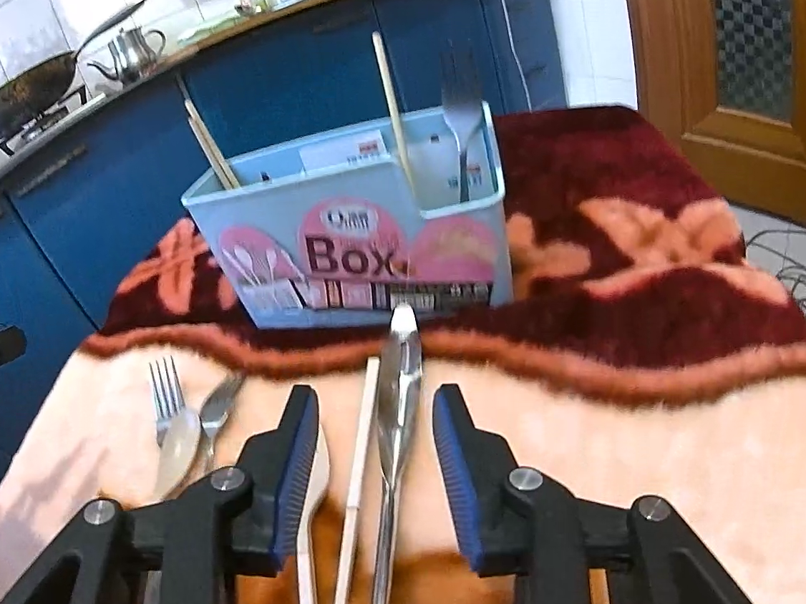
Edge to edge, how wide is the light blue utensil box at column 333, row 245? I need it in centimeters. 12.7 centimeters
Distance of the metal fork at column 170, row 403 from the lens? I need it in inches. 10.4 inches
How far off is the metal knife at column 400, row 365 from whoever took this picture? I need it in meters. 0.235 meters
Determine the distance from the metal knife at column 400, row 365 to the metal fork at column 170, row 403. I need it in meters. 0.158 meters
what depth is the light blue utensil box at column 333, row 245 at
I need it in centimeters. 24.6 centimeters
